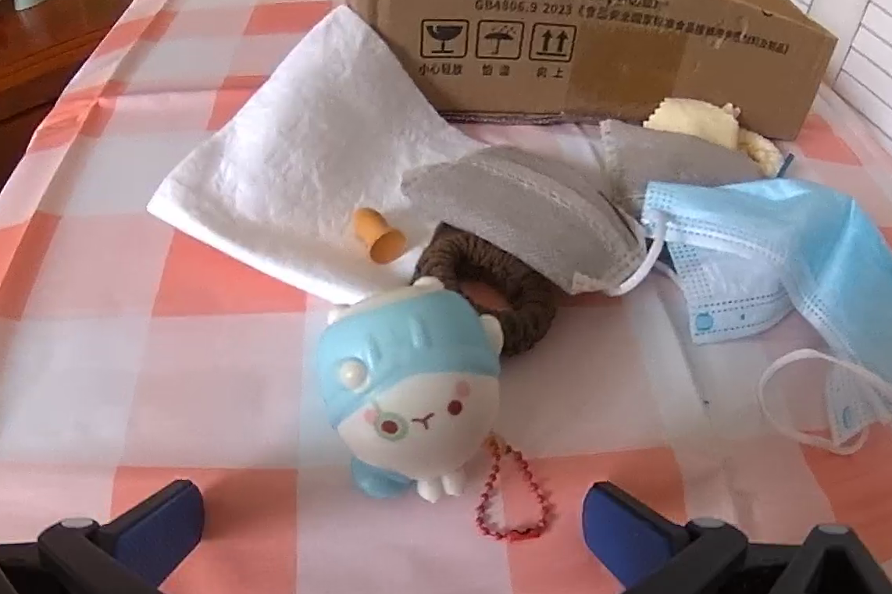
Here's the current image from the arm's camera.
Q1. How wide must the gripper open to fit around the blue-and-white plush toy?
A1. 4.2 centimeters, roughly.

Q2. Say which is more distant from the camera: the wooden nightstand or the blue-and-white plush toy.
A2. Probably the wooden nightstand.

